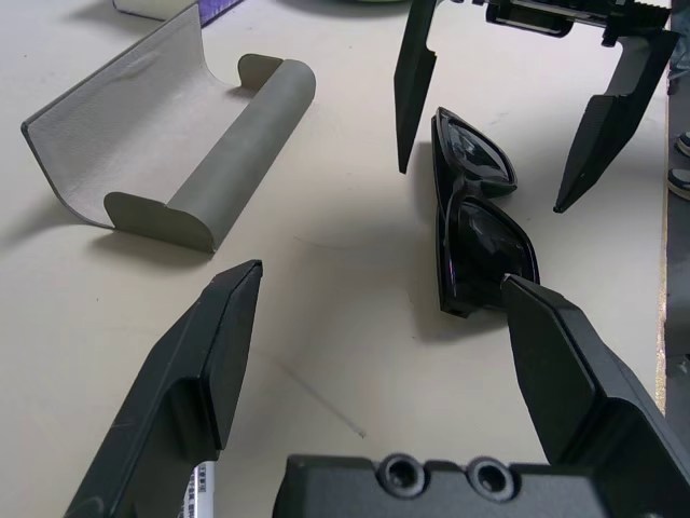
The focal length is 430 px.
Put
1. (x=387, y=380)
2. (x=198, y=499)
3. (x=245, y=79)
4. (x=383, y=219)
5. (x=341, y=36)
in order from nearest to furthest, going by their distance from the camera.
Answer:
(x=198, y=499), (x=387, y=380), (x=383, y=219), (x=245, y=79), (x=341, y=36)

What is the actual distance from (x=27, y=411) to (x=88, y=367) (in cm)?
2.5

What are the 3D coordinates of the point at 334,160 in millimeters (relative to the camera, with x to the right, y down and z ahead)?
(-6, -63, 270)

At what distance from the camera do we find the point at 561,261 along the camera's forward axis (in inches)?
8.84

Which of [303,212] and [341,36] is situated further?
[341,36]

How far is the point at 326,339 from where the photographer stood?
188mm

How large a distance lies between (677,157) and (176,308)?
175.3 centimetres

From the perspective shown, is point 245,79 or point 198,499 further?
point 245,79

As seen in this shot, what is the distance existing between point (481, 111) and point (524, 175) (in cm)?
7.5

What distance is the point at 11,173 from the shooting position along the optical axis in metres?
0.246

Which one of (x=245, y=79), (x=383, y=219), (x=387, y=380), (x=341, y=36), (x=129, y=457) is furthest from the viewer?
(x=341, y=36)

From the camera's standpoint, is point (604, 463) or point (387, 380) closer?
point (604, 463)

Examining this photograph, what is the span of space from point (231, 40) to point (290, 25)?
6.2 cm

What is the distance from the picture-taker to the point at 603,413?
0.254ft

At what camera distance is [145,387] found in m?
0.076

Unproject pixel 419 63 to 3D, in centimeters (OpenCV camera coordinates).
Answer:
(3.3, -8.7, 18.7)

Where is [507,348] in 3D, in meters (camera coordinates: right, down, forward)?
(0.073, 0.040, 0.191)

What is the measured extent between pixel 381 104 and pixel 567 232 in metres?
0.161

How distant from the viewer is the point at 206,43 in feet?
1.192

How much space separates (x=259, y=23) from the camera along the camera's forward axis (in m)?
0.398

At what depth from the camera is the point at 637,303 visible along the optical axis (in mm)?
210

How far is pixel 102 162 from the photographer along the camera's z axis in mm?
232

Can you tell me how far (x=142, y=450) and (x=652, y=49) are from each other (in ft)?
0.717
